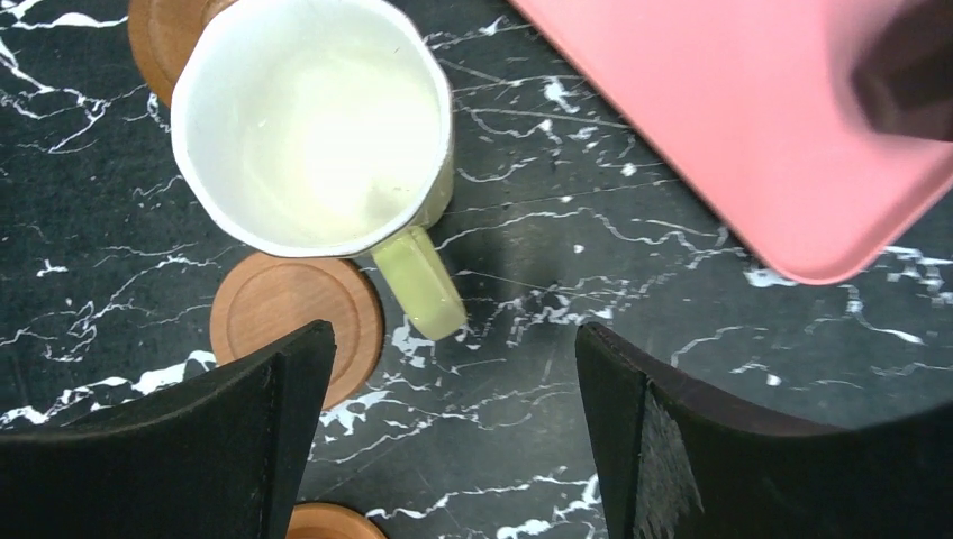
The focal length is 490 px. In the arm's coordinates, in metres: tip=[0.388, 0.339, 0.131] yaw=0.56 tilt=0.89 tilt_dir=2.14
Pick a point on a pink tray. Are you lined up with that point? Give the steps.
Pink tray: at (723, 73)
Spot straight below the gripper: (454, 327)
Error right in the image ≈ 0.136 m
Error up in the image ≈ 0.121 m
Image right, in the arm's axes = (cos(yaw), sin(yaw)) = (cos(0.56), sin(0.56)) = (0.847, 0.531)
Image up, in the arm's axes = (-sin(yaw), cos(yaw)) = (-0.531, 0.847)
Move = error right · image right + error up · image up = 0.136 · (0.847, 0.531) + 0.121 · (-0.531, 0.847) = (0.051, 0.175) m
Target = tip + move = (0.388, 0.339) + (0.051, 0.175) = (0.439, 0.514) m
Length of the move = √(0.051² + 0.175²) = 0.182 m
Lined up (within 0.02 m)? 0.182 ≥ 0.02, so no
